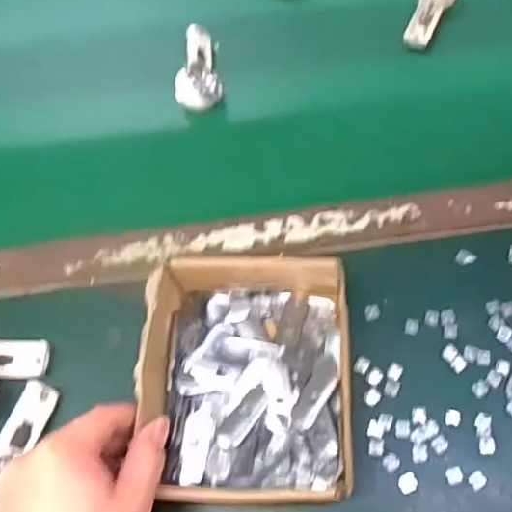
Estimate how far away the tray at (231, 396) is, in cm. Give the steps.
Opposite edges: (239, 255), (239, 506)
Actual size ≈ 18.1 cm
Apparent size = 506 − 255 = 251 px
Focal length ≈ 610 px
Depth = focal length × actual size ÷ apparent size = 610 × 18.1 ÷ 251 = 44.0 cm
